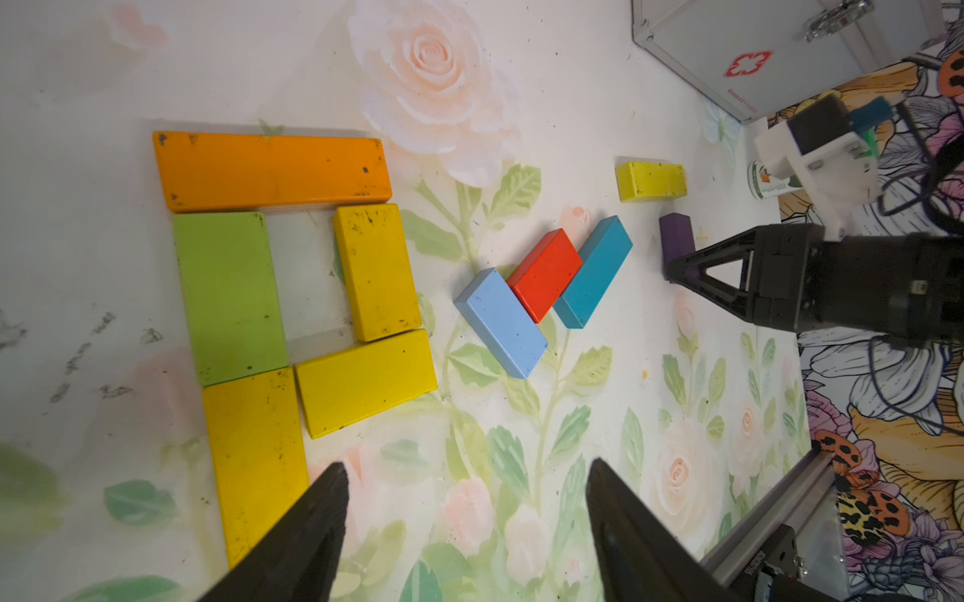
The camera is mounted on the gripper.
[request] The teal block at column 592, row 270: left or right of the hand?
[reply] Right.
[request] Required end-effector translation to the orange block at column 271, row 169? Say it as you would aloud.
[reply] Left eight centimetres, up seven centimetres, forward nine centimetres.
[request] how far is the light blue block at column 501, row 323 away from the gripper tips
Say it as you would aloud.
[reply] Eleven centimetres.
[request] How distant is the red block at column 545, row 273 from the gripper fingertips? Say it as you would aloud.
[reply] Fifteen centimetres.
[request] Relative to the hand, does the green block at column 230, row 297 fall on the left or right?
[reply] Left.
